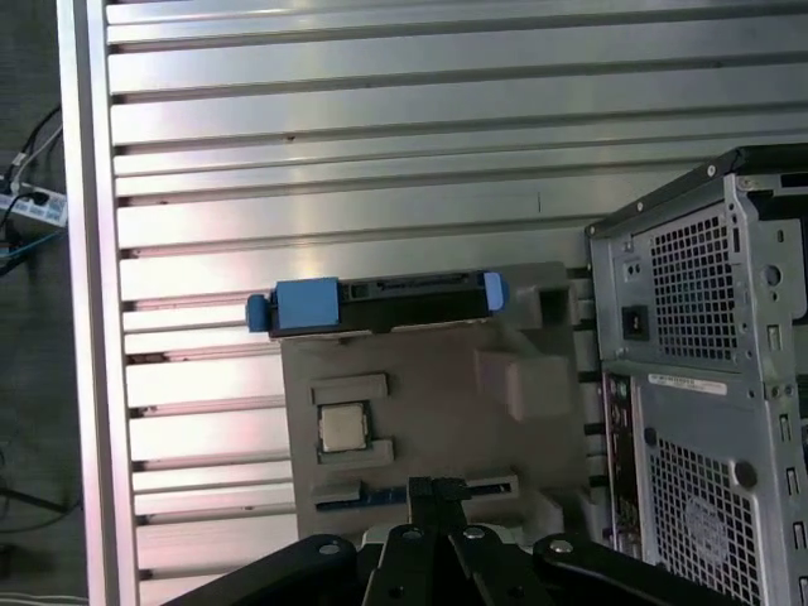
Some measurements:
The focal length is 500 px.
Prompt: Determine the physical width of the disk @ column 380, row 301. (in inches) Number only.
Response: 0.9

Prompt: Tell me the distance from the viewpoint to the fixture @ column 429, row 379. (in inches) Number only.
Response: 14.6

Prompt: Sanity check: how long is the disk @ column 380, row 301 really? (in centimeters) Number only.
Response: 11.1

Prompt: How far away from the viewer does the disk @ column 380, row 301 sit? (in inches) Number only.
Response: 8.8

